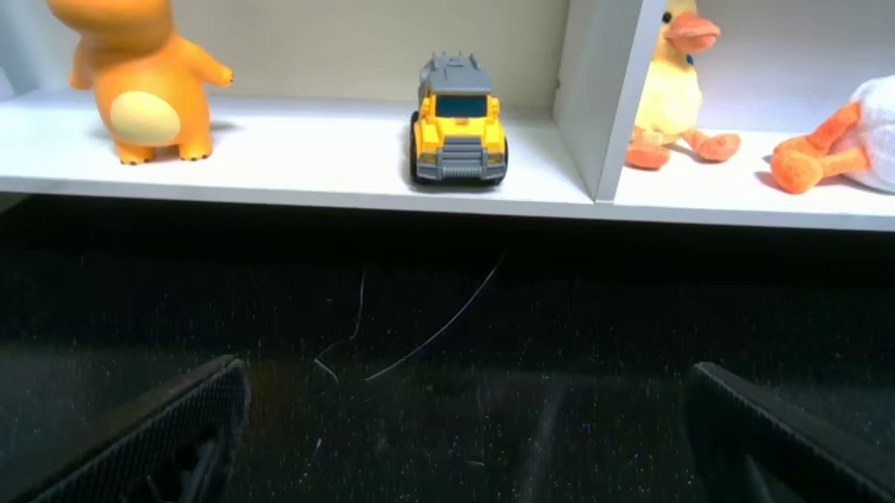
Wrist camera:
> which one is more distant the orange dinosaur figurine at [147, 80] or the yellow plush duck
the yellow plush duck
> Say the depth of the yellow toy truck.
roughly 10.6 inches
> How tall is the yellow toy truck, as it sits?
roughly 2.7 inches
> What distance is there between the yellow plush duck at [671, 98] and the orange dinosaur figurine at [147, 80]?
roughly 14.2 inches
